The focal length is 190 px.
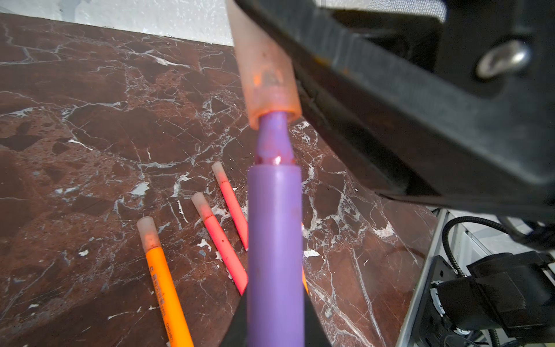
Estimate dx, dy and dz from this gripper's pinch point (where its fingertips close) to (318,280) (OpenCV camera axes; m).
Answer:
(0.059, 0.088, 0.175)

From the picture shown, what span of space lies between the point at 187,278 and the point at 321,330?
193 millimetres

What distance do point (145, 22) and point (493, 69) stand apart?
2.046 ft

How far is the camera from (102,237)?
7.80 inches

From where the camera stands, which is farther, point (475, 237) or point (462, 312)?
point (475, 237)

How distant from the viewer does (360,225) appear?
0.369m

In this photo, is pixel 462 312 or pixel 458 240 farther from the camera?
pixel 458 240

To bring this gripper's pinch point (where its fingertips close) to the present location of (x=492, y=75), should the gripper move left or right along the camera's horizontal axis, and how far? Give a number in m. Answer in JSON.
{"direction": "right", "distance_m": 0.052}

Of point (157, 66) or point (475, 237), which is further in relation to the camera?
point (475, 237)

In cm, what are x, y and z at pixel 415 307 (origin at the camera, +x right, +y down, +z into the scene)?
(22.1, 20.0, 30.9)

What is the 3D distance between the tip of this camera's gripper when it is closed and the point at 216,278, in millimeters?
154

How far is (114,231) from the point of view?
205mm

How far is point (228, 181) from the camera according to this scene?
28.5 centimetres

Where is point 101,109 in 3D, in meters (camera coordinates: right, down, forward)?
(-0.254, -0.086, 0.282)

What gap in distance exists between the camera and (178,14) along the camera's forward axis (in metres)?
0.485

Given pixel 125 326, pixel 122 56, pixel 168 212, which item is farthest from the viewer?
pixel 122 56

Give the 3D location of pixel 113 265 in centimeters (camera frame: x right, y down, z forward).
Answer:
(-15.9, 8.4, 18.9)

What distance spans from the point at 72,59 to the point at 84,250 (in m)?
0.307

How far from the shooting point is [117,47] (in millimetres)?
372

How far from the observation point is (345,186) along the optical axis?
42.0 cm

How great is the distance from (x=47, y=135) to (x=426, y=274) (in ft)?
2.005

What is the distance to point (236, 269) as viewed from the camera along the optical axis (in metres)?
0.222

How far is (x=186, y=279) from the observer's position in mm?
207

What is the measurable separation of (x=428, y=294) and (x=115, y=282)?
43.5 centimetres

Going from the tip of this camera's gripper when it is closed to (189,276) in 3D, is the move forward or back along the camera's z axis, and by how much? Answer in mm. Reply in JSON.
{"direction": "forward", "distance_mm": 115}

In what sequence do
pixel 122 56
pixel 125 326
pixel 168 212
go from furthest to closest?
pixel 122 56 → pixel 168 212 → pixel 125 326

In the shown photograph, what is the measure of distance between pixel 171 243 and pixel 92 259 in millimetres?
67
